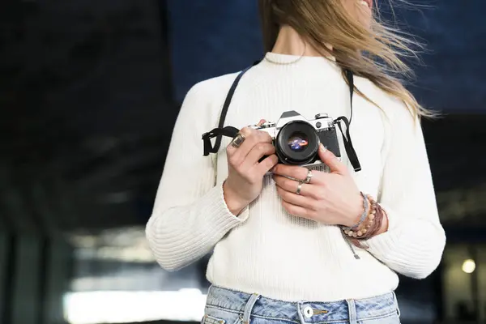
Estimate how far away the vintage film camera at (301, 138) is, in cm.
181.0
